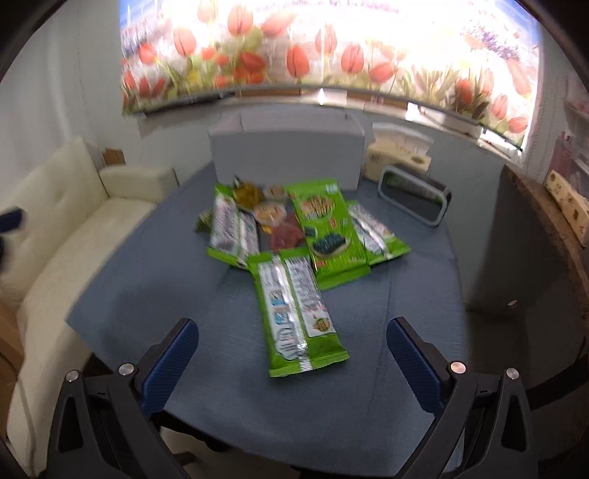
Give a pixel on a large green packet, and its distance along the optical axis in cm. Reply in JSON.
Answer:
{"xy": [324, 225], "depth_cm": 29.3}

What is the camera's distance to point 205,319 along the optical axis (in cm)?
24.7

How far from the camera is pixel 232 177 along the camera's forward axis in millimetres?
430

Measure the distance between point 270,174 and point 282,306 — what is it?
10.98 inches

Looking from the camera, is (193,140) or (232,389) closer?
(232,389)

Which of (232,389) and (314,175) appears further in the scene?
(314,175)

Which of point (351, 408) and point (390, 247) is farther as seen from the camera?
point (390, 247)

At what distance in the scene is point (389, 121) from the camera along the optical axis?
1.630 feet

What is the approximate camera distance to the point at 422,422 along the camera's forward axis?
0.511ft

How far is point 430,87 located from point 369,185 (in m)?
0.368

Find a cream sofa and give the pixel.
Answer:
[74,221]

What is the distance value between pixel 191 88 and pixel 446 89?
2.495 feet

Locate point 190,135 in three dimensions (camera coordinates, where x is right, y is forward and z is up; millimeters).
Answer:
(-381, 719, 455)

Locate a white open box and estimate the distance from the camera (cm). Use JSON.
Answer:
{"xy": [287, 151], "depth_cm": 38.0}

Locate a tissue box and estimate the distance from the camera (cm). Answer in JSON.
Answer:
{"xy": [399, 155], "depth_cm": 38.7}

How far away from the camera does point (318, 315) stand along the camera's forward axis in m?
0.231

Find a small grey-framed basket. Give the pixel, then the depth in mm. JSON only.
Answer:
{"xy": [414, 199], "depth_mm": 353}

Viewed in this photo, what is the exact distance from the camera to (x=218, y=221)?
28.3 centimetres

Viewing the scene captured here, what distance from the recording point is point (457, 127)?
1.510 ft

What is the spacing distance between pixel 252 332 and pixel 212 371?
63 mm

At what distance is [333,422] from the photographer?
0.557 ft

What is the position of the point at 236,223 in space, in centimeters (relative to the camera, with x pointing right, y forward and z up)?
(-7.2, 30.0, 4.2)
